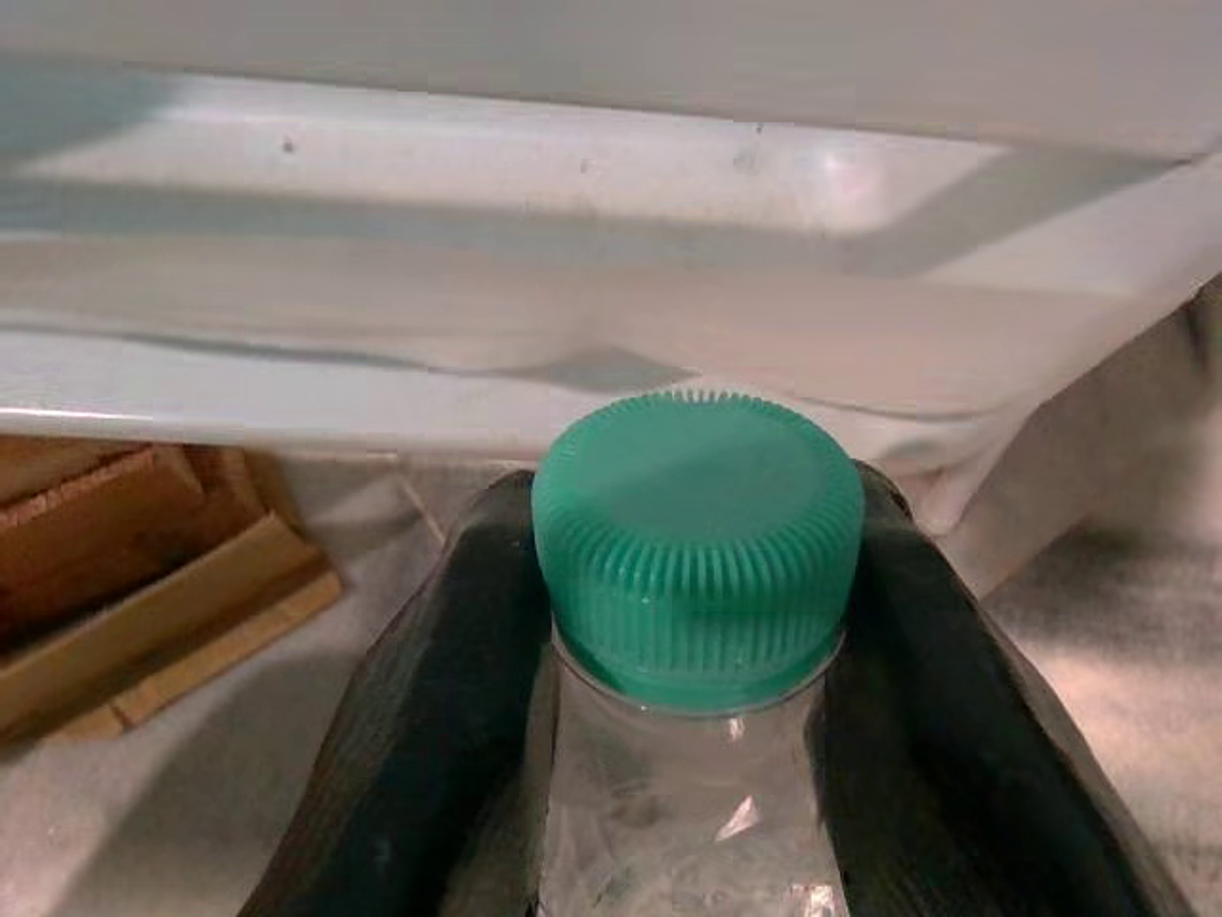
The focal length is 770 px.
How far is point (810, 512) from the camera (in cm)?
6.6
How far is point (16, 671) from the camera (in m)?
0.395
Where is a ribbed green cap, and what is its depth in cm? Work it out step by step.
Position in the image: (697, 516)
Opposite edges: (539, 552), (856, 552)
Apparent span = 856 - 539 = 317 px
Real span ≈ 2.8 cm
Depth = focal length × real span / apparent span = 770 × 2.8 / 317 = 6.8 cm
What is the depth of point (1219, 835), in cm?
47.8
